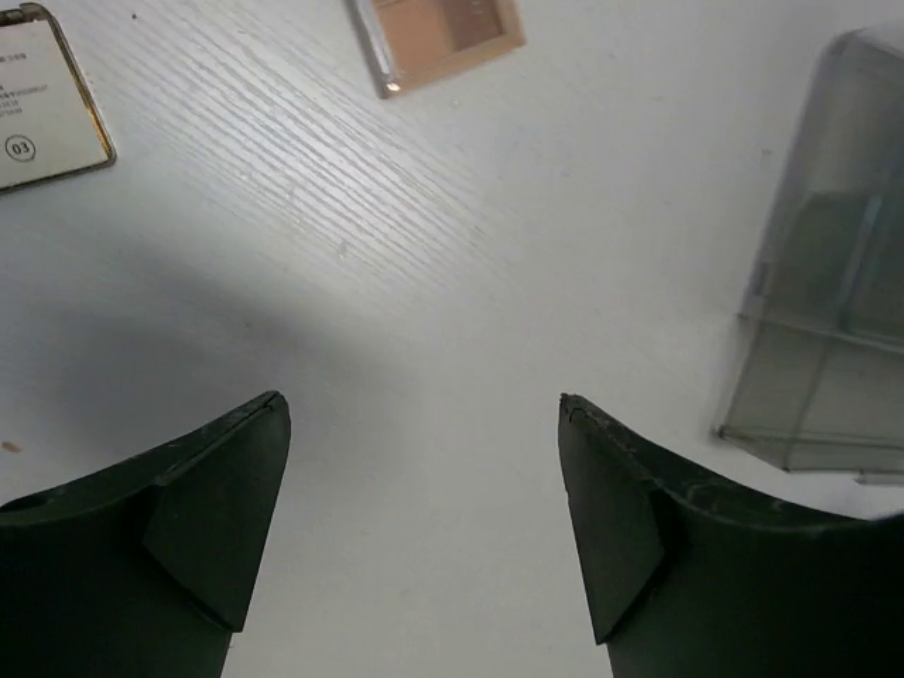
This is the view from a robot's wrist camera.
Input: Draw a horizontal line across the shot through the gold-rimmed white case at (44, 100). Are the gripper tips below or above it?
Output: below
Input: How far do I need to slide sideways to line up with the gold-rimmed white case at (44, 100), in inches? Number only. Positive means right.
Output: -5.1
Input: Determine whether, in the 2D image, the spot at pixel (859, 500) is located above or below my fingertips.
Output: below
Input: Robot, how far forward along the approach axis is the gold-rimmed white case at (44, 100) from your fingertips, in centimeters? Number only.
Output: 9.8
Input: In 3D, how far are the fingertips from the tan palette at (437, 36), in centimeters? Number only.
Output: 17.0
